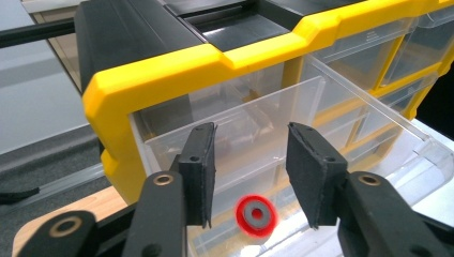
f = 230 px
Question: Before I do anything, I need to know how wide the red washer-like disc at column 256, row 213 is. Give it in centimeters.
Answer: 2.8 cm

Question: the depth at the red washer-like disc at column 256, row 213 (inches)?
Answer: 6.4 in

